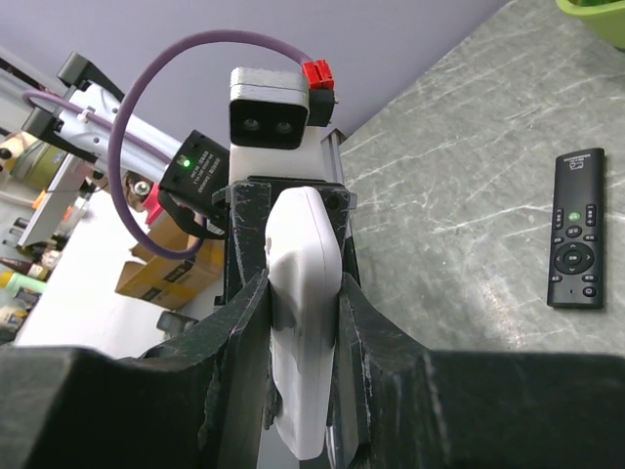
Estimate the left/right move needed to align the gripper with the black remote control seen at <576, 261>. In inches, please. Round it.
9 in right, roughly.
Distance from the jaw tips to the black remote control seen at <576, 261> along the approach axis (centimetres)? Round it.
10 cm more.
